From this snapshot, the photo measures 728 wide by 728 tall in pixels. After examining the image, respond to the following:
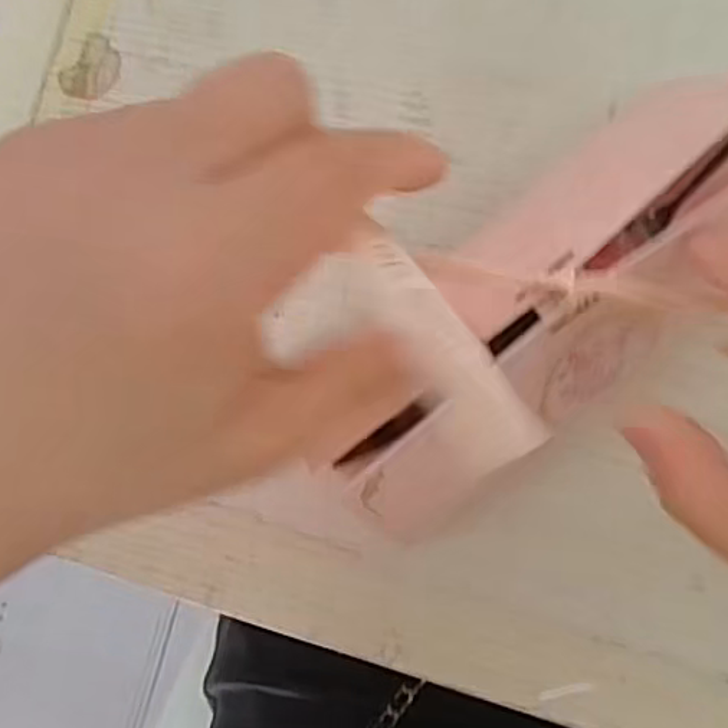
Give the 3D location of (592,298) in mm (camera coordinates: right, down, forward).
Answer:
(58, -16, 213)

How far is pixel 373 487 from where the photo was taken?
0.217m

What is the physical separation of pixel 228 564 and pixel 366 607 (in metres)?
0.052

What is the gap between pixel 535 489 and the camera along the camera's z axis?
0.292 m

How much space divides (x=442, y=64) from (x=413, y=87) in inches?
0.54

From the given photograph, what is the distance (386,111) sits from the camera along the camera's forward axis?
12.33 inches

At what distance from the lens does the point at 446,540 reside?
0.293 meters

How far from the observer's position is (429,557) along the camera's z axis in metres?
0.294

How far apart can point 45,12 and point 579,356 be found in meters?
0.256

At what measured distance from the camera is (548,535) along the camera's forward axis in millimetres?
290

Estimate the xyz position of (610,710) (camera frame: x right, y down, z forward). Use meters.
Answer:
(0.083, 0.117, 0.278)

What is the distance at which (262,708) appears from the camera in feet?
1.561

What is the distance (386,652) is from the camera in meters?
0.290

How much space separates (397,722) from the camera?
1.416 feet

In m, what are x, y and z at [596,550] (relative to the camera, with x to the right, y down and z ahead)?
(0.081, 0.065, 0.287)

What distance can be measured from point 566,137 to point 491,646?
7.09 inches
